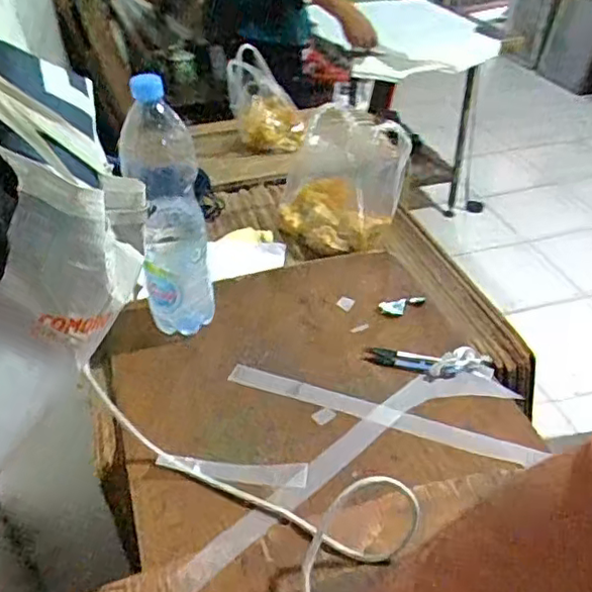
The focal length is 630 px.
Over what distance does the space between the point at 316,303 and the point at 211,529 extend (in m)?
0.363

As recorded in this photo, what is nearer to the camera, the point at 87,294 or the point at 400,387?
the point at 87,294

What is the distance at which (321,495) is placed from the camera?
656 millimetres

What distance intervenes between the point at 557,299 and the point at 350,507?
6.153 feet

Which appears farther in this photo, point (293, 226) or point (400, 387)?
point (293, 226)

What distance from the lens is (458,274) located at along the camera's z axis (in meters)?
0.983

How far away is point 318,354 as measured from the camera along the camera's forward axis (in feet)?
2.687

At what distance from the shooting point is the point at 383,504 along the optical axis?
0.636m

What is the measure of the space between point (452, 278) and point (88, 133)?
2.216 ft

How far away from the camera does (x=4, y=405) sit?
0.380m

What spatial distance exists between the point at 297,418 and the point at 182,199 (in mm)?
304

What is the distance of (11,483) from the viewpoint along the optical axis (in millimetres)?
859

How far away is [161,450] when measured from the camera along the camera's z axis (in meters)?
0.698

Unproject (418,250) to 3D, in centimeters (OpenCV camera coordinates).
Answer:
(20.0, -7.5, 102.4)

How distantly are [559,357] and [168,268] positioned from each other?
1512 millimetres

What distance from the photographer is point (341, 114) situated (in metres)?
1.101

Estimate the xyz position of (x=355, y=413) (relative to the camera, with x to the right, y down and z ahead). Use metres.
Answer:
(0.070, 0.140, 0.748)

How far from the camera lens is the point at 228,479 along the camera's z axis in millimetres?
677

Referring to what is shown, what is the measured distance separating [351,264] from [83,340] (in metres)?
0.630

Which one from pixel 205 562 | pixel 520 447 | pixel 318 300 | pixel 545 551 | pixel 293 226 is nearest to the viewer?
pixel 545 551

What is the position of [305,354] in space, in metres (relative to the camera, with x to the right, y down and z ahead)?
(0.013, 0.076, 0.819)

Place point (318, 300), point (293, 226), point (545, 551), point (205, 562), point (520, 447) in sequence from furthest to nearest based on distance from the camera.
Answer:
point (293, 226) > point (318, 300) > point (520, 447) > point (205, 562) > point (545, 551)

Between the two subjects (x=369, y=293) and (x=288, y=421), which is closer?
(x=288, y=421)
